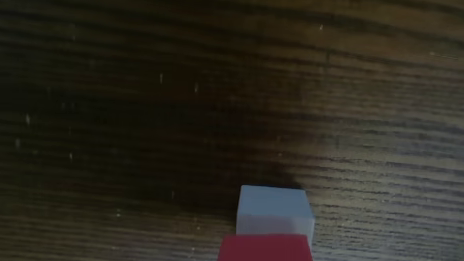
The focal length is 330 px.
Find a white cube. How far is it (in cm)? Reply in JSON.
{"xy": [273, 210], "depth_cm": 11.1}
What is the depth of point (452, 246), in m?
0.14
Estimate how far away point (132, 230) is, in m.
0.14
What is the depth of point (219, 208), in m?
0.13
